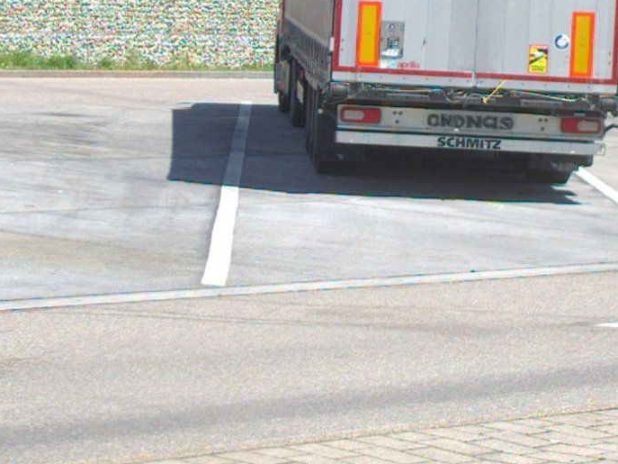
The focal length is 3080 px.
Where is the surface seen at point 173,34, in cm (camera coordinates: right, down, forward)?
(-238, -343, 5389)

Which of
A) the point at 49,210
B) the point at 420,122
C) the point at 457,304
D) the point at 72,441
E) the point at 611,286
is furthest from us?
the point at 420,122

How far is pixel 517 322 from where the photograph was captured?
16.7m

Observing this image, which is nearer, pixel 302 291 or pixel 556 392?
pixel 556 392

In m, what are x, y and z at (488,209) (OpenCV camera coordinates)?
(1.53, -0.19, 26.42)

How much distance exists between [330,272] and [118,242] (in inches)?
81.6

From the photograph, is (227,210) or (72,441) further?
(227,210)

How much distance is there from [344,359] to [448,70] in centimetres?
1220

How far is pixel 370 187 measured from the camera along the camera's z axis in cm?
2706

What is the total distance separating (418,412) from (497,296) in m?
6.33

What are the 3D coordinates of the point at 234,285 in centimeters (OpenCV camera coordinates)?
(-46, 32, 1912)

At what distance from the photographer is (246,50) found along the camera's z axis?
55101 mm

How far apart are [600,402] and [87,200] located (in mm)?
12350

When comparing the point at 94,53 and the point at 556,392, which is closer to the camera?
the point at 556,392

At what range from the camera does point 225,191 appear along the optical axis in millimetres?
26361

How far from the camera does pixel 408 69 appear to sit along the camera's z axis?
26669mm

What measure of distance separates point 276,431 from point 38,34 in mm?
40425

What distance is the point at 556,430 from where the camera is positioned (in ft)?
35.6

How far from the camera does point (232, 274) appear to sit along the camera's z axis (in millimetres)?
19674

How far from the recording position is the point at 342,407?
12580mm

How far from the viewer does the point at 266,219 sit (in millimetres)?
23861

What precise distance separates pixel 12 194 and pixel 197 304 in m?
7.77

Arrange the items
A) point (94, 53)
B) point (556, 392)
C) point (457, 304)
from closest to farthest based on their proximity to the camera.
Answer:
point (556, 392) → point (457, 304) → point (94, 53)
